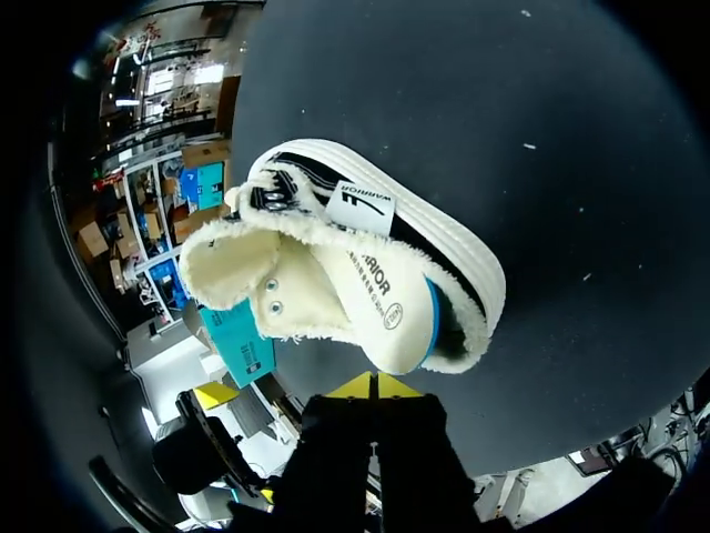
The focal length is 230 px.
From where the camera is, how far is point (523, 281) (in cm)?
11.8

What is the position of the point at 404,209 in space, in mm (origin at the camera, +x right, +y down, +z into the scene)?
(19, -42, 127)

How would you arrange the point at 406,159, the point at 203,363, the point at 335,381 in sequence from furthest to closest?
the point at 203,363 > the point at 335,381 > the point at 406,159

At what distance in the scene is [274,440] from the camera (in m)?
2.18

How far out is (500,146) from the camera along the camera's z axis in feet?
0.32

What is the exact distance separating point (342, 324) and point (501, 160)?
143 millimetres

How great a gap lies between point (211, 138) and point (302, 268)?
2634mm

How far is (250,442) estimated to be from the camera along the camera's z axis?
6.779 ft

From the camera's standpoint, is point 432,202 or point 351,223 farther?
point 432,202

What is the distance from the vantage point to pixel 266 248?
0.15 metres

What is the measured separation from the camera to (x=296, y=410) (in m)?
1.17

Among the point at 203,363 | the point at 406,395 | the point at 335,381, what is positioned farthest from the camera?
the point at 203,363

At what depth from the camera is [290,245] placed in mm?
167

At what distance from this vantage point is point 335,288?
0.530 feet

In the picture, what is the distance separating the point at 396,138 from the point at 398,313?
0.12 metres

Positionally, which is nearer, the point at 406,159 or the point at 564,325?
the point at 564,325

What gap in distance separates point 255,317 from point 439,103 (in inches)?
7.32

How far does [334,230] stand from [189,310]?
2990mm

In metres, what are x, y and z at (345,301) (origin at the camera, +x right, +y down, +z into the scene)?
(-0.016, 0.012, 0.154)

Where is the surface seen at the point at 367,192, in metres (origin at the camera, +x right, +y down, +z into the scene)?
(-0.001, -0.052, 0.127)

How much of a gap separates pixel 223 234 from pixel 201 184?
1.40m

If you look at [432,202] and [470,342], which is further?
[432,202]

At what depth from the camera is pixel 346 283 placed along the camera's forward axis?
0.495 ft
